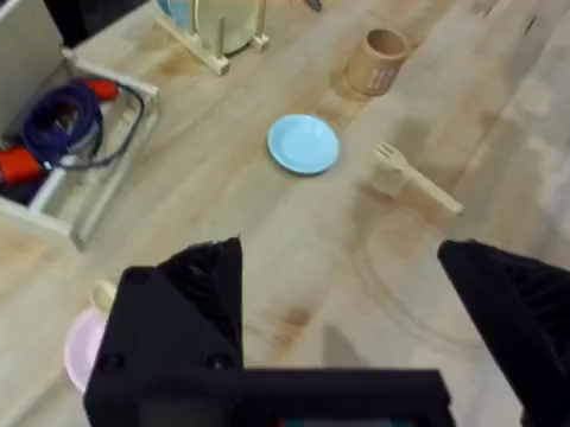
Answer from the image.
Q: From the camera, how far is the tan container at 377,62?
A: 50.8 centimetres
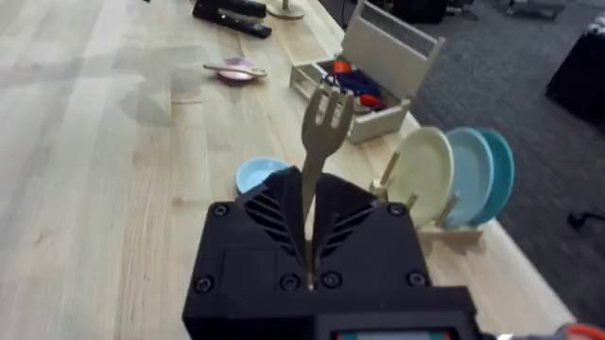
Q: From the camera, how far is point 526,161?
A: 209.0 centimetres
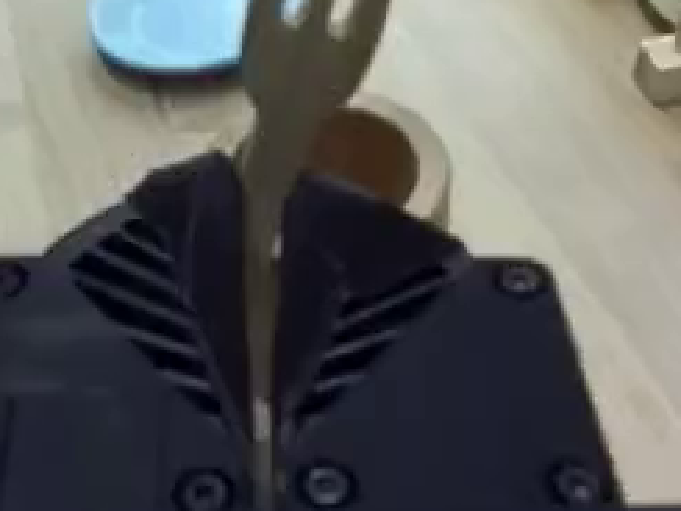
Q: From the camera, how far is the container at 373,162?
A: 24.6 centimetres
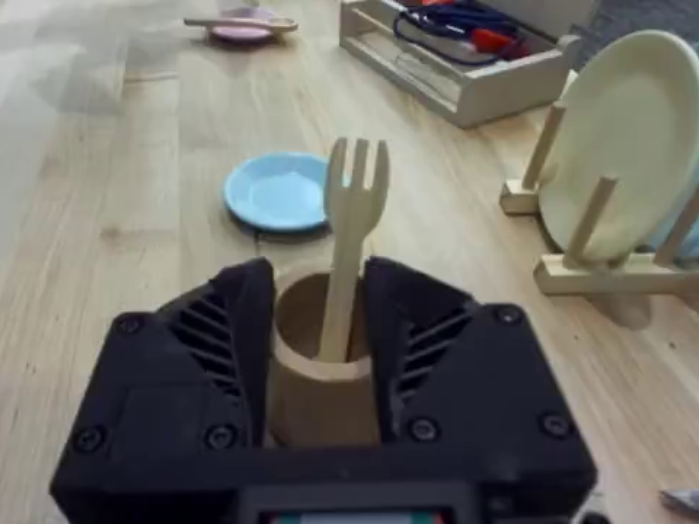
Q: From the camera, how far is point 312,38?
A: 53.3 centimetres
